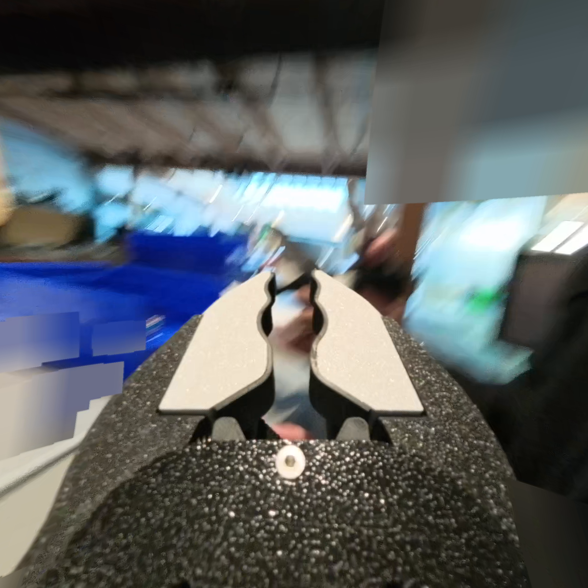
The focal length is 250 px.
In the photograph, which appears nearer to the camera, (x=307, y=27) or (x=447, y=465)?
(x=447, y=465)

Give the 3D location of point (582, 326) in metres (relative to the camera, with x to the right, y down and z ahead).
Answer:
(0.258, 0.029, 0.221)

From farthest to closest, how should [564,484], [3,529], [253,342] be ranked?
[564,484] → [3,529] → [253,342]

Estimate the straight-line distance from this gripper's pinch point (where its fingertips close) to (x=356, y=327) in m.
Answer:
0.063

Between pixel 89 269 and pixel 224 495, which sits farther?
pixel 89 269

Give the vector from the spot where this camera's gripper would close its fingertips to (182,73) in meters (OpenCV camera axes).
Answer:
(-1.626, -3.222, 3.472)

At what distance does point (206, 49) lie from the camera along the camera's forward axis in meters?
1.957

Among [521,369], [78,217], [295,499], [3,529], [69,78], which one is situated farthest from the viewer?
[69,78]

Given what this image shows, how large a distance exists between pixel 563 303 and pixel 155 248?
805 millimetres

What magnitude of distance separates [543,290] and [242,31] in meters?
2.537

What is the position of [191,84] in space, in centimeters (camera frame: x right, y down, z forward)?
(-158.4, -322.2, 380.3)

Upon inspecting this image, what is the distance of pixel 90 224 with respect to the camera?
2.504 meters

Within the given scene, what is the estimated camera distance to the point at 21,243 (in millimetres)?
1484

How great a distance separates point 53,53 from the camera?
2320mm

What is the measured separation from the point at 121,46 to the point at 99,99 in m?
3.070

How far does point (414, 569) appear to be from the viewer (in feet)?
0.122

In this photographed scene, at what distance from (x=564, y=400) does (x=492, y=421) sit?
0.078 metres

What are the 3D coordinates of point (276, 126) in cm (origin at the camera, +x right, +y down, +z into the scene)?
(-31.8, -308.5, 453.0)

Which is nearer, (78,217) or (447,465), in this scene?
(447,465)

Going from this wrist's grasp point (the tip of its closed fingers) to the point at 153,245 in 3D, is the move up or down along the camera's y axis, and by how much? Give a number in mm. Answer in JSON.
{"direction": "up", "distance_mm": 125}

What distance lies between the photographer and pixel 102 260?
1736 millimetres

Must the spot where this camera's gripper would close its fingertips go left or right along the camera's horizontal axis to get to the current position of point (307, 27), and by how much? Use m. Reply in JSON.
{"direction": "right", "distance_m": 0.093}

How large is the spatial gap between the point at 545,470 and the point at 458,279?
448.5 cm

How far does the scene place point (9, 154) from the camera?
478.2 cm

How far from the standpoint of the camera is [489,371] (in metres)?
2.493

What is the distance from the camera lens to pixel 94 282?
1.606 ft

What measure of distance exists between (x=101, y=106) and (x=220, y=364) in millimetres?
6658
